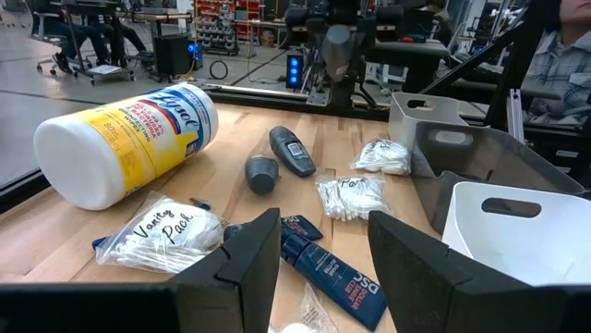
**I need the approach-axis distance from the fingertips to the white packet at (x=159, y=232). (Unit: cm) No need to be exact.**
Roughly 14 centimetres.

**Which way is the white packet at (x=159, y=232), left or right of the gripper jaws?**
Left.

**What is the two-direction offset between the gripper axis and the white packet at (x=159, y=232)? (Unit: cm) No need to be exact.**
14 centimetres left and 9 centimetres down.

